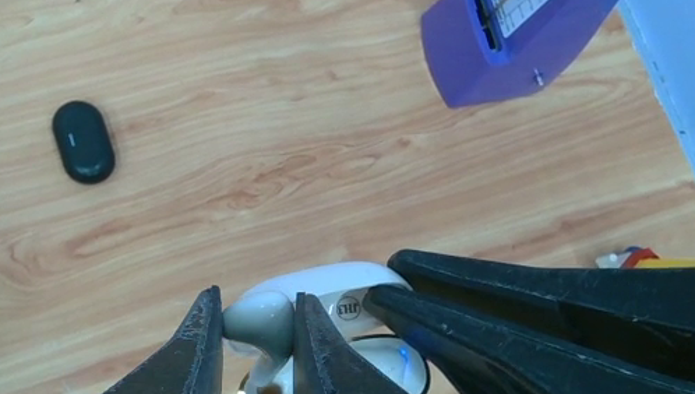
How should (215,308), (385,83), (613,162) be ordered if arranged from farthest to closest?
(613,162), (385,83), (215,308)

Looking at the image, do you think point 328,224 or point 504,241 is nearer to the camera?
point 328,224

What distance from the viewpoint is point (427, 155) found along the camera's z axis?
1.753 ft

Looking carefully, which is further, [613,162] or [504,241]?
[613,162]

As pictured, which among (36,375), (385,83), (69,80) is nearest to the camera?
(36,375)

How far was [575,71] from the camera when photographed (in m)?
0.600

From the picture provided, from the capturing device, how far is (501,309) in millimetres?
151

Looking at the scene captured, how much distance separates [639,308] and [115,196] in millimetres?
399

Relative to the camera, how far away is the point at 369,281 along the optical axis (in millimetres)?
165

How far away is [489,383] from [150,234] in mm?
357

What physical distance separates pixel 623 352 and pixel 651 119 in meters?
0.531

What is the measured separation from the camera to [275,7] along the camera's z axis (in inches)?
20.99

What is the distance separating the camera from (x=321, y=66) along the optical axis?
530mm

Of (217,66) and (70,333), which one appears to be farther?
(217,66)

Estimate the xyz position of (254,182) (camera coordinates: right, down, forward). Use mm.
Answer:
(-76, -12, 485)

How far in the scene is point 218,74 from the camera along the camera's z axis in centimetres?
50.1

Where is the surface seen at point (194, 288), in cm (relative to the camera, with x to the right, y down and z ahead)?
(-11.7, 7.0, 44.9)

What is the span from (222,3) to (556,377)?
46.5cm

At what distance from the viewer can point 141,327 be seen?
0.430m

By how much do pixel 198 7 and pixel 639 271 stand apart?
1.494 feet

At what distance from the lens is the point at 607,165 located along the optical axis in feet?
1.908

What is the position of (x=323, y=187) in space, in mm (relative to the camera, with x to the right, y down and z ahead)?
(-22, -7, 500)

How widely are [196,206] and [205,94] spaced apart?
0.096 metres
